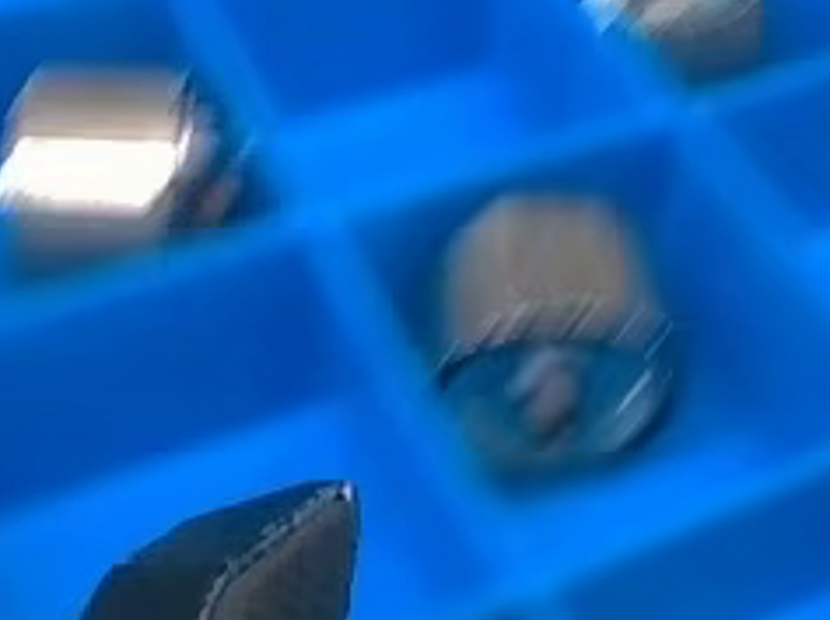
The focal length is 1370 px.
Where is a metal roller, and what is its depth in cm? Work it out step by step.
Location: (558, 334)
Edge pixels: (556, 197), (556, 467)
Size in pixels = 467 − 197 = 270 px
Real size ≈ 3.5 cm
Depth = focal length × real size ÷ size in pixels = 1370 × 3.5 ÷ 270 = 17.8 cm
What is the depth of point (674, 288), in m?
0.19
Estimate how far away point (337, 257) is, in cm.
16.5
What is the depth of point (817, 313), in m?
0.17
